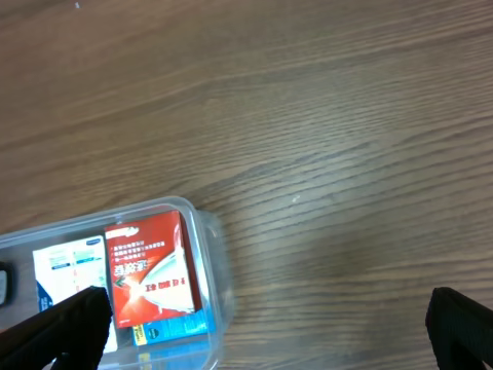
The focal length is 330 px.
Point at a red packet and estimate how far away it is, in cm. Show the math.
Location: (154, 279)
Edge pixels: (140, 221), (159, 319)
Size in pixels = sqrt((159 - 140)**2 + (319 - 221)**2) = 100 px
Real size ~ 8.4 cm
Depth = focal length * real size / size in pixels = 330 * 8.4 / 100 = 27.7 cm
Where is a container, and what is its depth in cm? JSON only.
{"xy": [192, 353], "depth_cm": 29.6}
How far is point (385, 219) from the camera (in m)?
0.317
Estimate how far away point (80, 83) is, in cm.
39.0
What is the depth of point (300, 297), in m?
0.324
